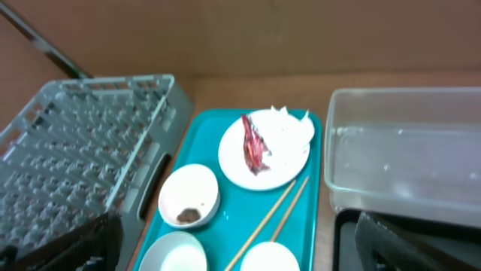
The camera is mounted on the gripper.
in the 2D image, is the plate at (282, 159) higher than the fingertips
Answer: yes
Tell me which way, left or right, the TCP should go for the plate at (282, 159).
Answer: right
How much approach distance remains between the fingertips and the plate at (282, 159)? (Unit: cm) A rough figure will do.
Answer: ~34 cm
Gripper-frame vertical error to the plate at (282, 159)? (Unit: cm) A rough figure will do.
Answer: 17 cm down
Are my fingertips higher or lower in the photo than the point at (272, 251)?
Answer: higher
